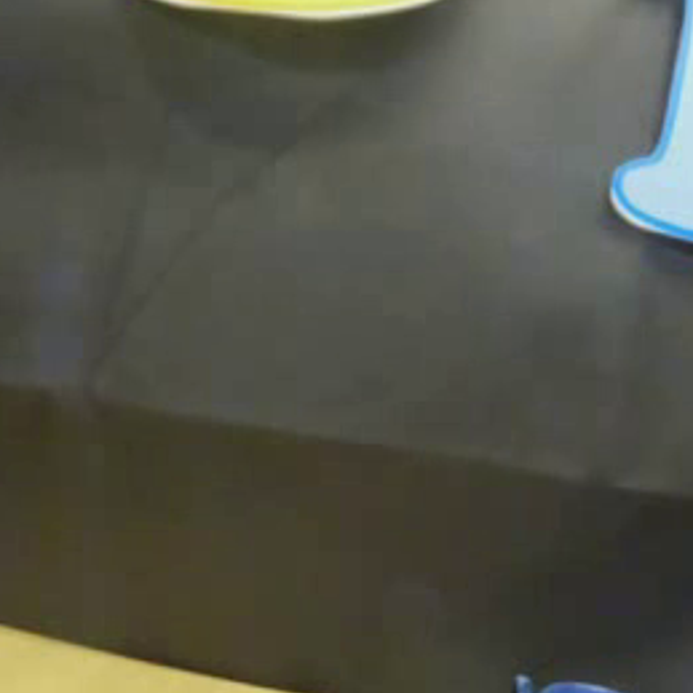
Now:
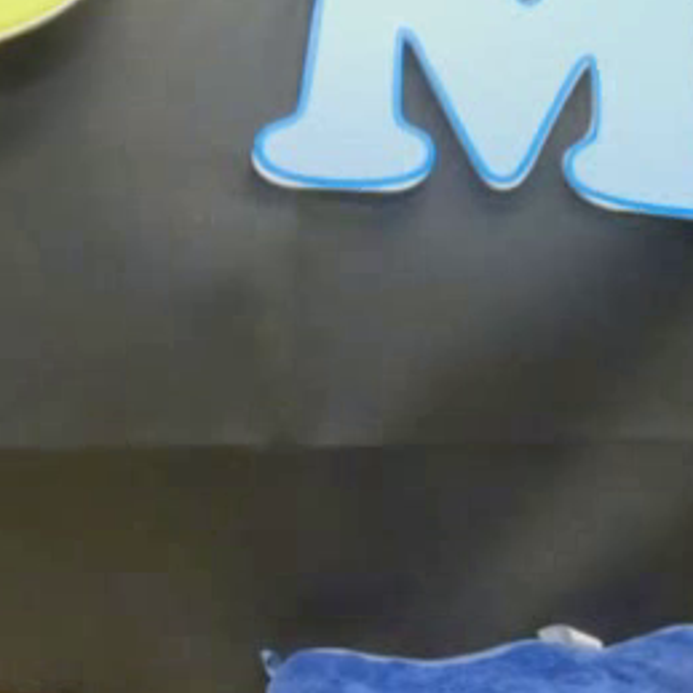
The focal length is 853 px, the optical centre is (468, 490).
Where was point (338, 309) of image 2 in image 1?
[668, 356]
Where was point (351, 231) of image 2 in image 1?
[691, 283]
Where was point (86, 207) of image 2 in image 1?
[437, 206]
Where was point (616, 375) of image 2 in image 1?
out of view
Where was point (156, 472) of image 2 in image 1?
[463, 486]
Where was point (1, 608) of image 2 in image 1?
[264, 594]
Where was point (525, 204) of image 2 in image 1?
out of view
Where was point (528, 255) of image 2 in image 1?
out of view
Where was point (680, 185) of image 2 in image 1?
out of view
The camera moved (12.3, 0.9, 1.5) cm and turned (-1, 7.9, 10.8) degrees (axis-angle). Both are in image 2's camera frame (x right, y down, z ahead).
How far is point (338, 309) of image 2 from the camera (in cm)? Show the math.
Match in image 1: (668, 356)
Lens distortion: too large to triangulate
Depth by eye ≈ 56.0 cm
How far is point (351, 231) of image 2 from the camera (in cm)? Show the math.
Match in image 1: (691, 283)
Lens distortion: too large to triangulate
Depth by eye ≈ 56.0 cm
